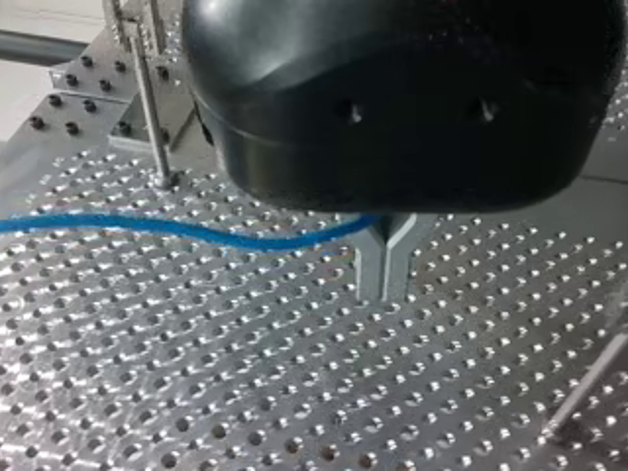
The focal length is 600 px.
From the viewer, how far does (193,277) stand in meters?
0.391

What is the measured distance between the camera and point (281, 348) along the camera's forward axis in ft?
1.183

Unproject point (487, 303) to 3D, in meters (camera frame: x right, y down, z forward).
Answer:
(0.114, 0.044, 0.386)

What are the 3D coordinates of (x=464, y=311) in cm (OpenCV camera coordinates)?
(9.6, 4.8, 37.8)

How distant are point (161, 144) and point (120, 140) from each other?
0.068m

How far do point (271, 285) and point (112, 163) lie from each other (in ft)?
0.549

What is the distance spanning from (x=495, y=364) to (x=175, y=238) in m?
0.225

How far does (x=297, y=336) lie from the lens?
0.363 metres

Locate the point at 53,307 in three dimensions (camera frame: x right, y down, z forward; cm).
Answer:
(-16.0, 4.4, 37.4)

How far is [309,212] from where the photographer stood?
0.433 meters

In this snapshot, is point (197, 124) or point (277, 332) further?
point (197, 124)

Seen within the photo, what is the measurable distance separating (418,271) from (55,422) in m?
0.234

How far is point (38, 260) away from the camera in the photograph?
40.0 centimetres

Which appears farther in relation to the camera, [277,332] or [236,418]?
[277,332]

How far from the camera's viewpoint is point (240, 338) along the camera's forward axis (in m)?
0.360

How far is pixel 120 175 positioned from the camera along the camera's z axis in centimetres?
45.2

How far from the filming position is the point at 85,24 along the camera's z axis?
1.875 m

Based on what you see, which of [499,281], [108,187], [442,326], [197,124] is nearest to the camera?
[442,326]

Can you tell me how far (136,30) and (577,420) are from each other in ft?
1.104

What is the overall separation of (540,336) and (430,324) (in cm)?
6.8

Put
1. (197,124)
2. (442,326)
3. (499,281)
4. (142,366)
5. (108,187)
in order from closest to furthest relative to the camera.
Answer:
(142,366)
(442,326)
(499,281)
(108,187)
(197,124)

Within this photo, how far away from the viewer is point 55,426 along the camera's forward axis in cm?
32.2
